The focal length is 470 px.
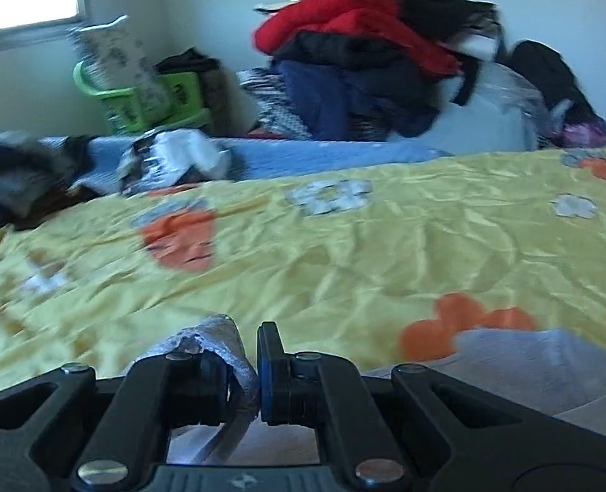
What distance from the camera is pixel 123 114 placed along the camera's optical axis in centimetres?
186.3

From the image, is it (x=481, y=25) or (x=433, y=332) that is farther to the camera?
(x=481, y=25)

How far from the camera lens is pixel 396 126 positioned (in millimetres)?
1455

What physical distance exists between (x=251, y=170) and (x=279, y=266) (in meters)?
0.39

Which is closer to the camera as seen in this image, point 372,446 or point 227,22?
point 372,446

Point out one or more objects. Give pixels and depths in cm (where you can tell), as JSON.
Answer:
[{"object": "pinched fabric", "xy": [213, 337]}, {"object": "green chair", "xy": [147, 97], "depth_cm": 193.8}]

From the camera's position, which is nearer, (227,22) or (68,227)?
(68,227)

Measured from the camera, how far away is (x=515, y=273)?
370mm

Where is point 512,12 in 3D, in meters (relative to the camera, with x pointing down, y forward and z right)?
(-0.946, 1.658, 0.909)

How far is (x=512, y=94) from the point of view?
143.8cm

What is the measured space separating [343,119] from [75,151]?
77.8 cm

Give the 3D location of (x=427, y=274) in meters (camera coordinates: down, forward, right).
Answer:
(0.024, 0.385, 0.104)

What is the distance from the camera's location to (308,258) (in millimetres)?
427

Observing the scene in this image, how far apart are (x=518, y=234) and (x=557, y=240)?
0.04m

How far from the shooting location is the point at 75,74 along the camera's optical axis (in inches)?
70.07

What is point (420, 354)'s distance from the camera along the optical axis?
0.30m

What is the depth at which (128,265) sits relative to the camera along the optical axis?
1.427ft

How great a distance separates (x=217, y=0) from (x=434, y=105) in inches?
57.84
